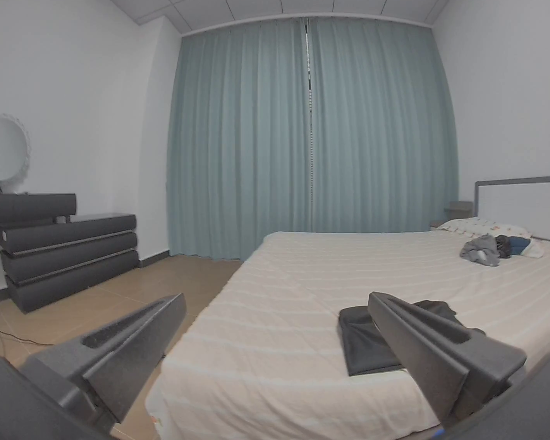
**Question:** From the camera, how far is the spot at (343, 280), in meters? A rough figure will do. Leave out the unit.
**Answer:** 0.7

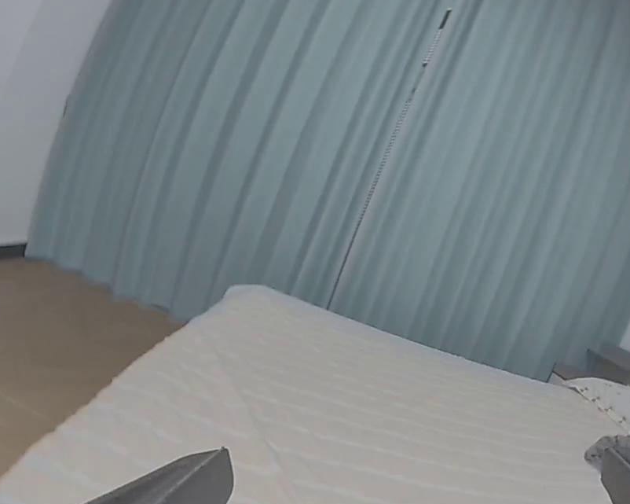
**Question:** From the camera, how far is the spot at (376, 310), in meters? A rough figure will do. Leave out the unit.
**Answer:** 2.0

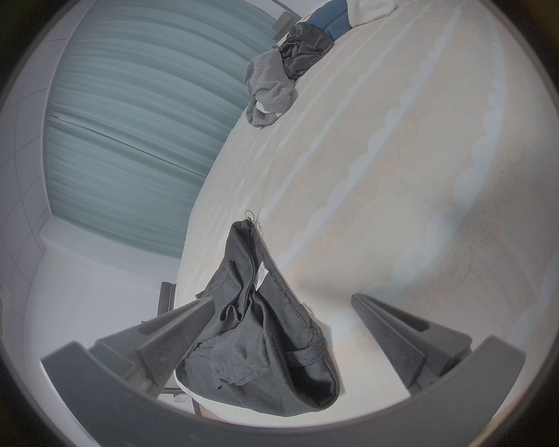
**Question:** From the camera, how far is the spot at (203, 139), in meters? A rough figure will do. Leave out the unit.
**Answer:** 1.2

